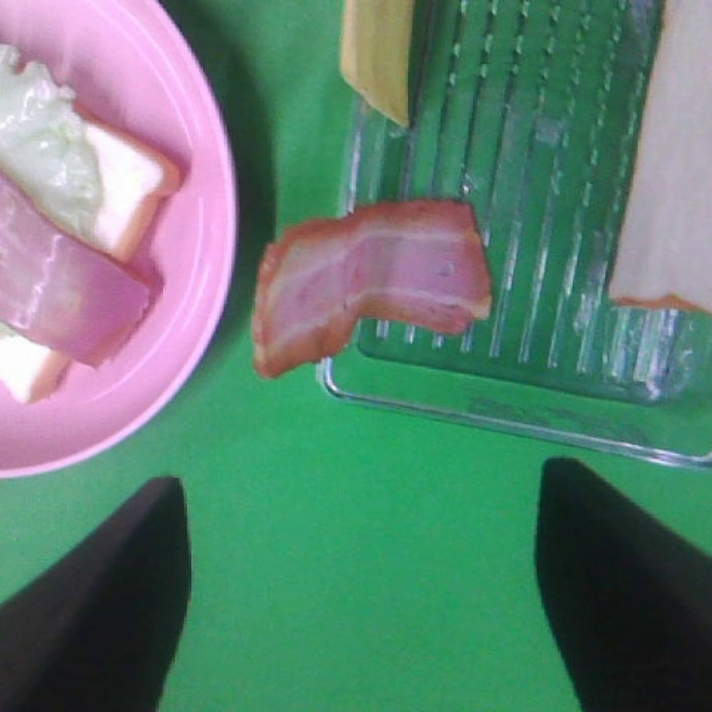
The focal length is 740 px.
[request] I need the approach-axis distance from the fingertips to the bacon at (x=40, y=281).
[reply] 0.159 m
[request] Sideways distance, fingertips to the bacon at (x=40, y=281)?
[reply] left 0.108 m
